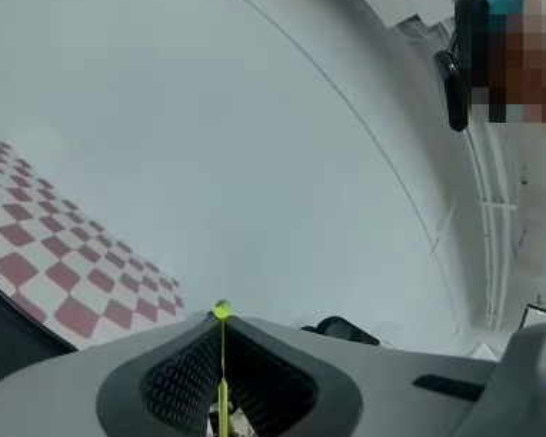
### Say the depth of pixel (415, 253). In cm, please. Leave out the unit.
173.3

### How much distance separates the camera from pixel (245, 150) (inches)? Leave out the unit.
37.6

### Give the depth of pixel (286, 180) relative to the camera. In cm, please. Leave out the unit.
107.1

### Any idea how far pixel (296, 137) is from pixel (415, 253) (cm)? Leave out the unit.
143.8

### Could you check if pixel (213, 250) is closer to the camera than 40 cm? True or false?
False

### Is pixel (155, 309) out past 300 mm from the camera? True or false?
True

